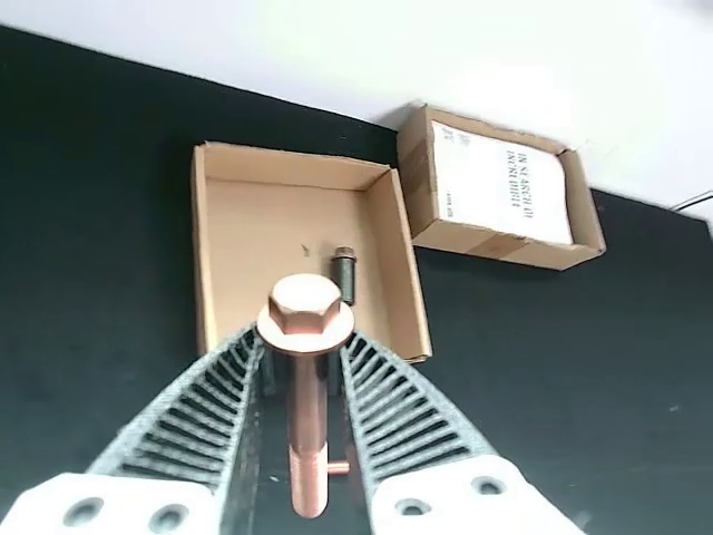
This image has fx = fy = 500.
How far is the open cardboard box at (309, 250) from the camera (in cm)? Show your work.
True size ≈ 19.3 cm
Endpoints: (193, 247), (414, 254)
Size in pixels = √((414 - 193)² + (254 - 247)²) = 221 px
Distance from the camera = focal length × true size / size in pixels = 500 × 19.3 / 221 = 43.7 cm
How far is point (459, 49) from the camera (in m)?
0.479
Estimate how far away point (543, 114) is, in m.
0.569
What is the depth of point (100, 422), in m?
0.345
